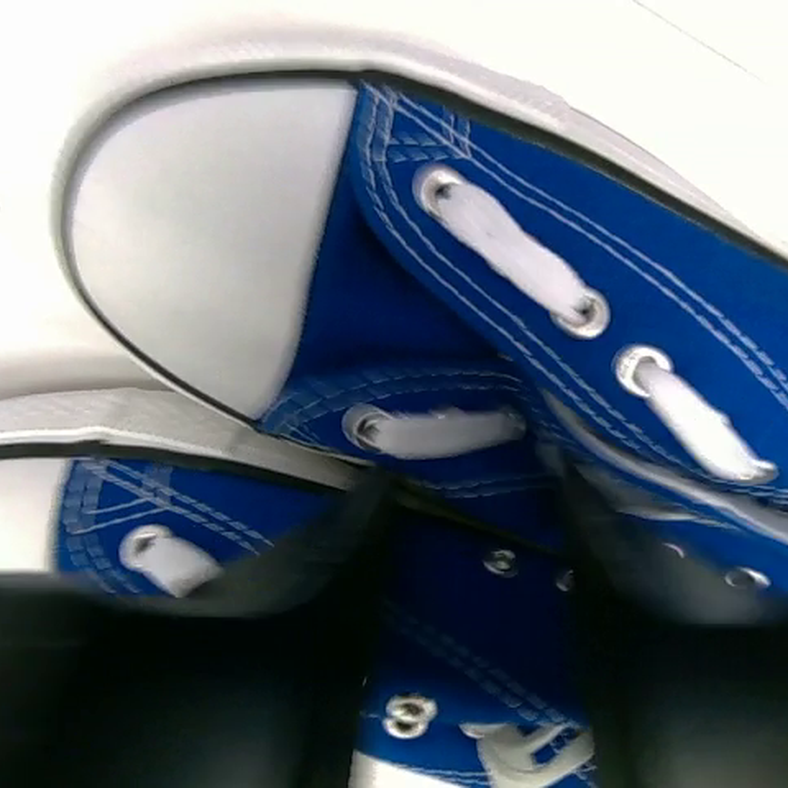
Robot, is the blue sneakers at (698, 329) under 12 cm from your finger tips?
yes
